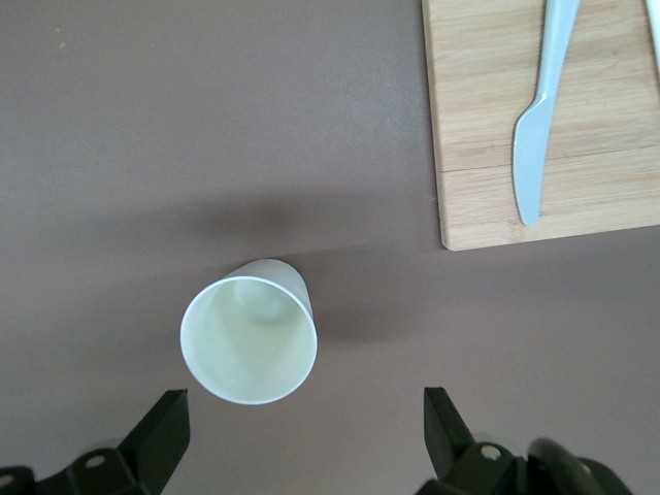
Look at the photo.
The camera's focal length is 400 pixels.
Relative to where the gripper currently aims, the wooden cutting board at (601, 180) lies 195 mm to the right and 93 mm up.
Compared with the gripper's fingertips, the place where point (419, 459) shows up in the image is lower.
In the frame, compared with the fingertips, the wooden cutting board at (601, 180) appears higher.
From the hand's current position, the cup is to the left.
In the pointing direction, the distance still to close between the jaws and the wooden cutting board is 114 mm.
